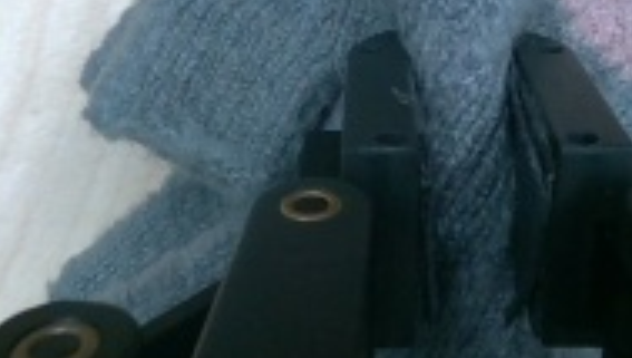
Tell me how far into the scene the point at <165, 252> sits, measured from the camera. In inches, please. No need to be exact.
roughly 6 in
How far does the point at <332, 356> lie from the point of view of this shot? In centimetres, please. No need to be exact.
roughly 6 cm
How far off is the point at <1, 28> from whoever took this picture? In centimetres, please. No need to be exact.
roughly 17 cm
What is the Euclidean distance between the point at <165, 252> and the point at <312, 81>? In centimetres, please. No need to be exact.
roughly 6 cm
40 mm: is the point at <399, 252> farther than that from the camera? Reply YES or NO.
YES
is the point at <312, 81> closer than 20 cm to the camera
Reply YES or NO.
YES
